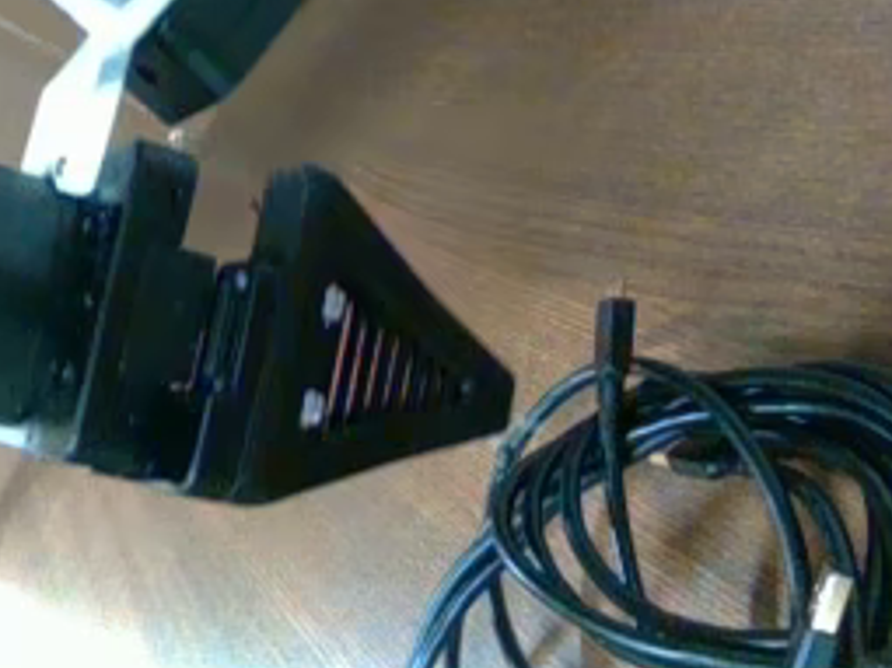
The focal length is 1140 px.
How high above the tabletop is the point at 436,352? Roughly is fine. 12cm.
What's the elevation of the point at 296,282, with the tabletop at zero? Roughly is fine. 16cm.
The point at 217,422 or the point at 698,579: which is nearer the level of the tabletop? The point at 698,579.
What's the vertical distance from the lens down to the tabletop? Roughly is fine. 24cm.
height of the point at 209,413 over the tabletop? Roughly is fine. 16cm.
